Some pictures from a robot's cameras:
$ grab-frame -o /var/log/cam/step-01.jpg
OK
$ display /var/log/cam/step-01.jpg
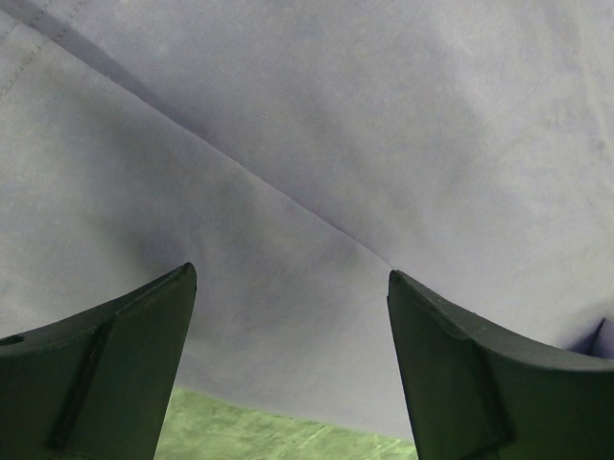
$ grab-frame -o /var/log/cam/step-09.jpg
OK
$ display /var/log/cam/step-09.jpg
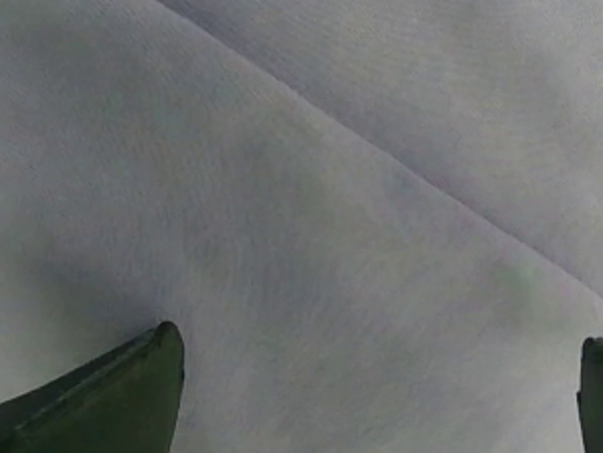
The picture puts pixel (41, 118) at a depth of 14.1 cm.
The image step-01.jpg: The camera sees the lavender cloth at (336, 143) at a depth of 16.4 cm.
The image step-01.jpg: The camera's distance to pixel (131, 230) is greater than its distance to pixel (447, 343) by 6.2 cm.
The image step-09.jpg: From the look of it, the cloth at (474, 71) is 15.5 cm from the camera.
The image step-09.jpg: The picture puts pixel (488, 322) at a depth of 18.4 cm.
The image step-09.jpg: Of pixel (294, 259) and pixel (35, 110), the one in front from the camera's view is pixel (35, 110).
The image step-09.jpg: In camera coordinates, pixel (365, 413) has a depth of 18.7 cm.
